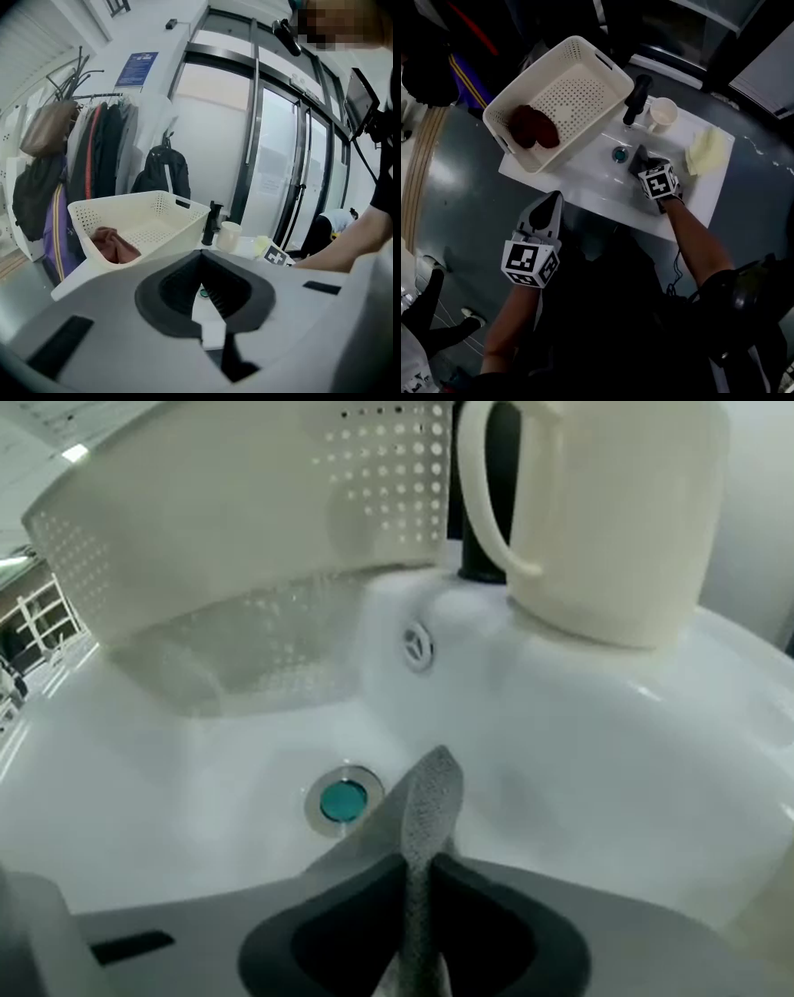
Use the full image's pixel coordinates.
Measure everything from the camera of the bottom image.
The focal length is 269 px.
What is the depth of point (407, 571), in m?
0.179
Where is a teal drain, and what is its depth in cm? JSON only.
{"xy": [344, 801], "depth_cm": 19.2}
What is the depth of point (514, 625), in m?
0.128
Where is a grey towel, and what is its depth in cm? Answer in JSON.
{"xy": [429, 793], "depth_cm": 12.3}
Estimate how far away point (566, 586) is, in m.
0.100
